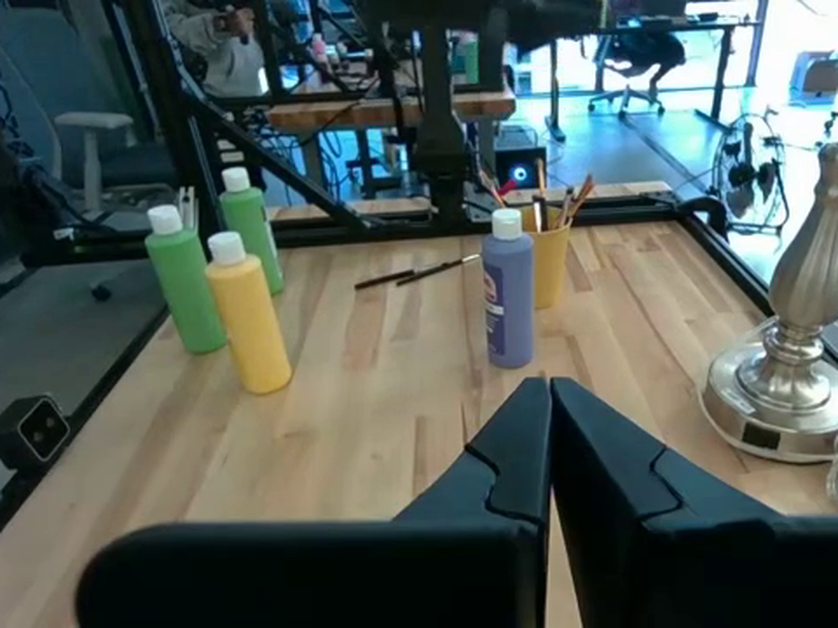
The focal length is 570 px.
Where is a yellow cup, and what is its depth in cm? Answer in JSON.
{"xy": [552, 241], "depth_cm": 64.1}
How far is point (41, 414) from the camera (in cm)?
48.6
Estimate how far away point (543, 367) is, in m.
0.59
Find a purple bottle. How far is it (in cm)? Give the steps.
Pixel: (505, 250)
Endpoints: (486, 288), (533, 288)
Size in pixels = 533 - 486 = 47 px
Physical size ≈ 4.6 cm
Depth = focal length × physical size / size in pixels = 570 × 4.6 / 47 = 55.8 cm
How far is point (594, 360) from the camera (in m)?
0.60
